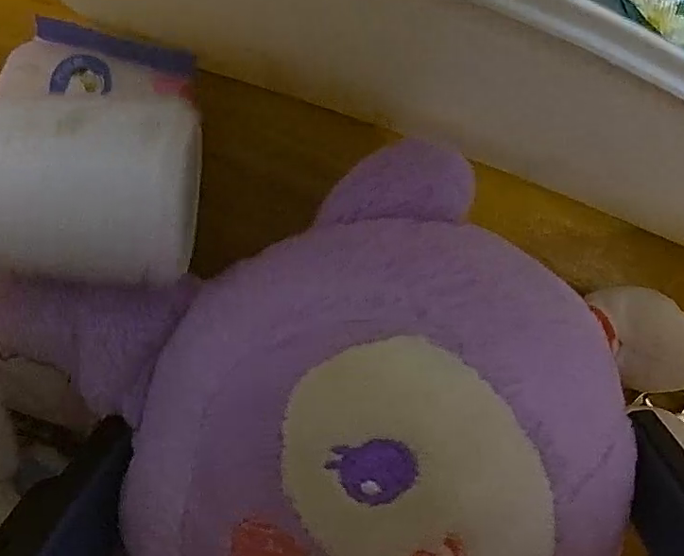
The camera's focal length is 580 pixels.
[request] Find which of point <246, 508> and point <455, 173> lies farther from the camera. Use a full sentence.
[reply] Measured from the camera, the farther of point <246, 508> and point <455, 173> is point <455, 173>.
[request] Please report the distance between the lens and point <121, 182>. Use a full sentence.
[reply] The distance from the camera to point <121, 182> is 9.2 cm.
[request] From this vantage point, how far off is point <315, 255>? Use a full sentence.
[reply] The camera is separated from point <315, 255> by 8.9 cm.
